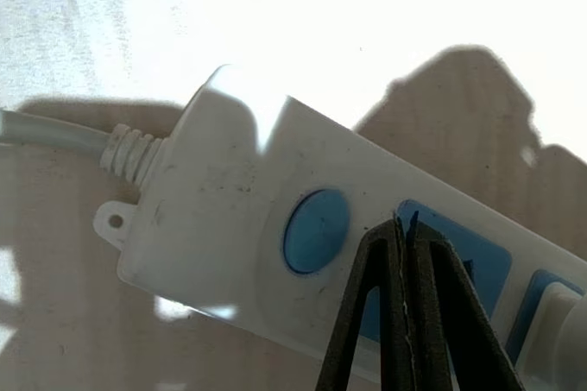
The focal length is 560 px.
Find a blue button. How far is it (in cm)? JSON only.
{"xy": [316, 229], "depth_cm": 14.5}
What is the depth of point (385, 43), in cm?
16.8
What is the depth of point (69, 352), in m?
0.149
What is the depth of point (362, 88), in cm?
16.8
